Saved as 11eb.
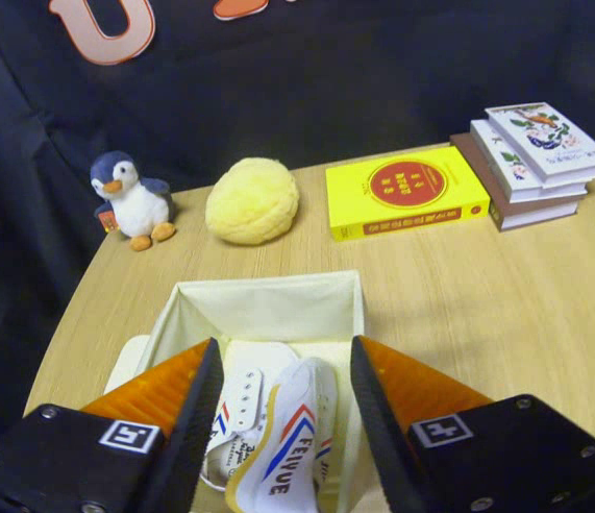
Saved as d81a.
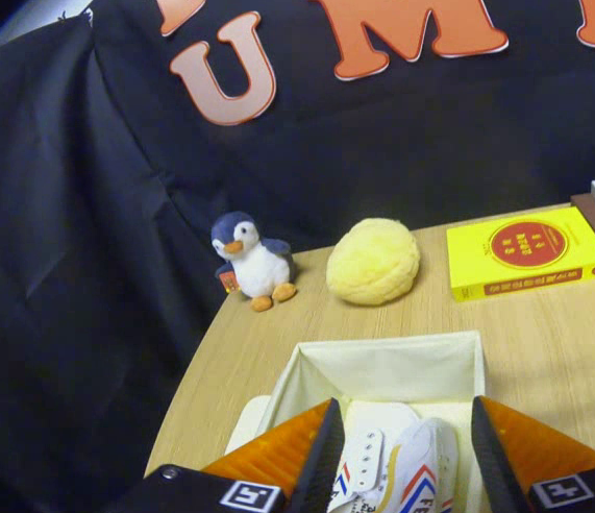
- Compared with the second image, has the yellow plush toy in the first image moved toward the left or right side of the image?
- left
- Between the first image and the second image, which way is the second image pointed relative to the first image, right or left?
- left
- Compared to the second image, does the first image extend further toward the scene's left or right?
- right
